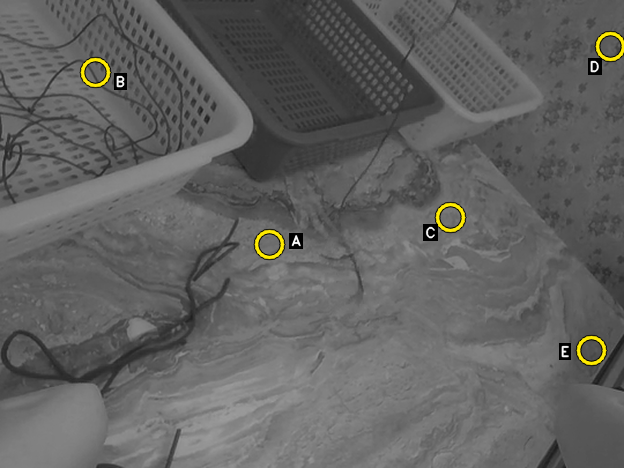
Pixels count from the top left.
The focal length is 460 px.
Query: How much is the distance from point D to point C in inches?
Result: About 13.1 in
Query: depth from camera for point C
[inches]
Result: About 23.0 in
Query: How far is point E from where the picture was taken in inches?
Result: About 21.6 in
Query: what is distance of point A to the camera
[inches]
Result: About 17.4 in
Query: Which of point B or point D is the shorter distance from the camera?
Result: Point B
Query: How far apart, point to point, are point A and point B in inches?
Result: About 9.8 in
